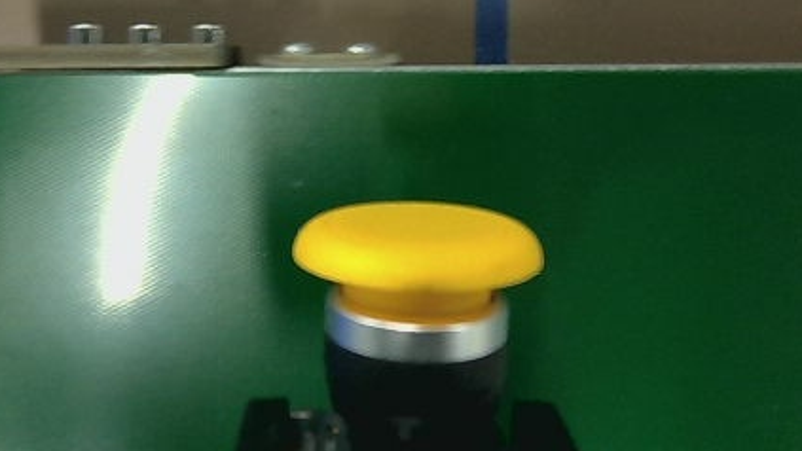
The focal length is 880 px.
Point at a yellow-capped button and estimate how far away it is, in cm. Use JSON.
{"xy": [408, 260], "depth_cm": 14.3}
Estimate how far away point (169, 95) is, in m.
0.201
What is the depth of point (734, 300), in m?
0.204
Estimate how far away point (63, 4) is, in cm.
26.9
